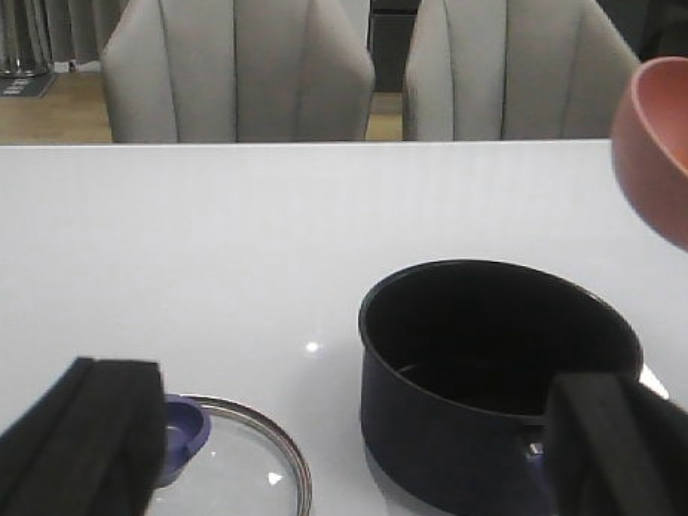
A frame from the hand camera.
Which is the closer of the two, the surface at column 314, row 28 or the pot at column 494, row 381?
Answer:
pot at column 494, row 381
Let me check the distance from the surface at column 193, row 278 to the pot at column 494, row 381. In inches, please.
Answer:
11.0
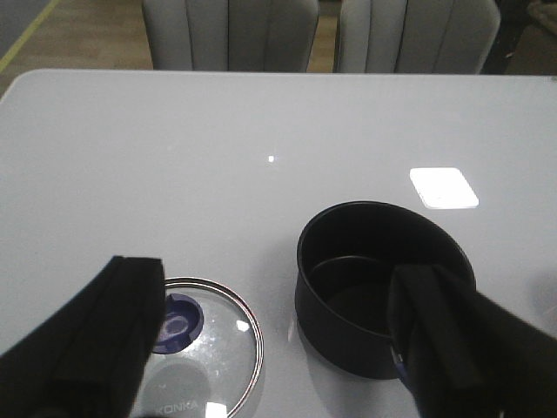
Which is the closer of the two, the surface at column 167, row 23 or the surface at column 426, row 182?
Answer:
surface at column 426, row 182
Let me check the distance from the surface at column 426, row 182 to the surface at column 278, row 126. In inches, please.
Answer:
10.2
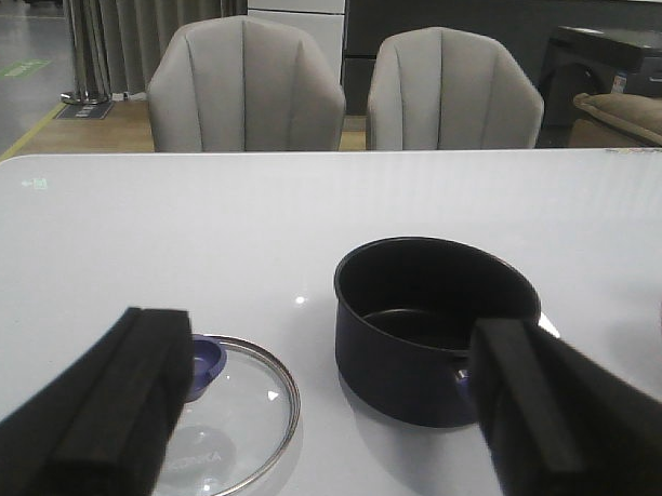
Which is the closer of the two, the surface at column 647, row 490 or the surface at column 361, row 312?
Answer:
surface at column 647, row 490
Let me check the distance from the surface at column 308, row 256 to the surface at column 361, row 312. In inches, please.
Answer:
5.5
